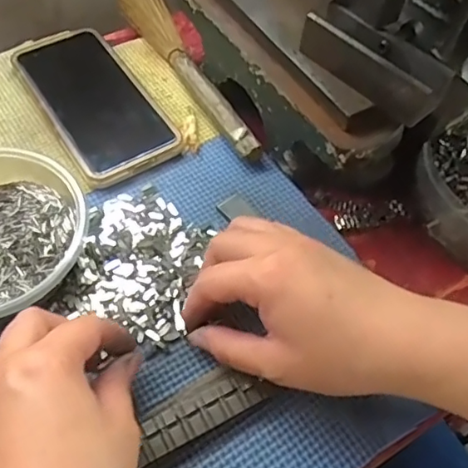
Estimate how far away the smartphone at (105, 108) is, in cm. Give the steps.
Edge pixels: (50, 36), (143, 170)
Physical size across the line of sight ≈ 12.5 cm
Size in the image = √((143 − 50)² + (170 − 36)²) = 163 px
Focal length ≈ 560 px
Depth = focal length × physical size ÷ size in the image = 560 × 12.5 ÷ 163 = 42.9 cm
